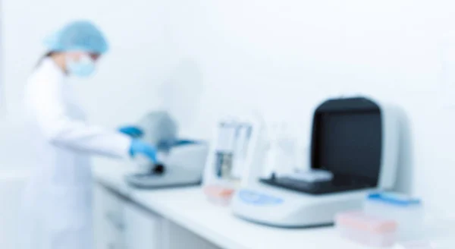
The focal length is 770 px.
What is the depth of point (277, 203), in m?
2.574
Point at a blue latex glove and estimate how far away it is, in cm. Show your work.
Location: (142, 149)
Edges: (131, 144), (155, 156)
Size in pixels = √((155 − 131)² + (156 − 144)²) = 27 px
Actual size ≈ 11.0 cm
Distance = focal length × actual size ÷ size in pixels = 770 × 11.0 ÷ 27 = 313.7 cm
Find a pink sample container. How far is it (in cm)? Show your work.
Location: (218, 194)
Edges: (204, 190), (231, 197)
Size in pixels = √((231 − 204)² + (197 − 190)²) = 28 px
Actual size ≈ 10.7 cm
Distance = focal length × actual size ÷ size in pixels = 770 × 10.7 ÷ 28 = 294.2 cm
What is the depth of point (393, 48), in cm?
273.0
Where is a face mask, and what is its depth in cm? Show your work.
Location: (81, 66)
Edges: (67, 66), (94, 66)
Size in pixels = 94 − 67 = 27 px
Actual size ≈ 11.8 cm
Distance = focal length × actual size ÷ size in pixels = 770 × 11.8 ÷ 27 = 336.5 cm
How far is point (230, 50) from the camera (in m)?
3.707
